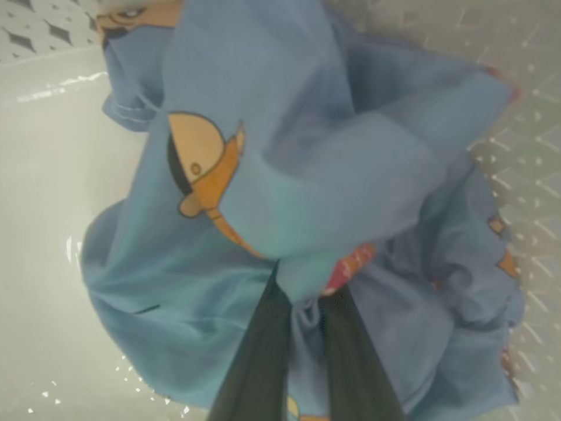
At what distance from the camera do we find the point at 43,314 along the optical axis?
0.427ft

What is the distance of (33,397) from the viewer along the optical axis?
0.143 m

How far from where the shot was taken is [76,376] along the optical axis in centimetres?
14.1

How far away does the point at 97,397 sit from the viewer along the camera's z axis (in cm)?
14.5

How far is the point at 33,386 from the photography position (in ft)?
0.462

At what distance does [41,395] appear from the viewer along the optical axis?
0.143 meters

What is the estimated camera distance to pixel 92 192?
0.117 metres

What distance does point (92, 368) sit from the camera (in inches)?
5.52

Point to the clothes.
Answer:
(303, 175)
